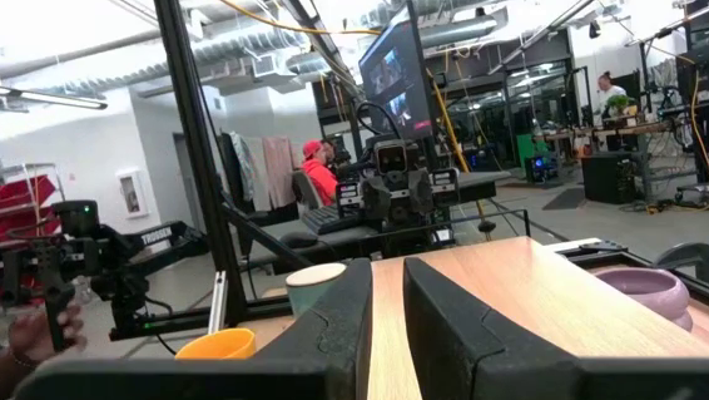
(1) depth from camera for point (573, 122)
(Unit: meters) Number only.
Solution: 5.3
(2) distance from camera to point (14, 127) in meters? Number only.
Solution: 4.6
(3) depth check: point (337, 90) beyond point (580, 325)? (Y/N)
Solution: Y
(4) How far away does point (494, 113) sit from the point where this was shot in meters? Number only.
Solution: 5.6
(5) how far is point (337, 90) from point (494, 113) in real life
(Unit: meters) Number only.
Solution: 2.1
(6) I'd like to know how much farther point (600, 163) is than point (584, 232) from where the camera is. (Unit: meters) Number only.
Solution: 0.9
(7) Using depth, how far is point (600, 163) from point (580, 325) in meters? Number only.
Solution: 5.0
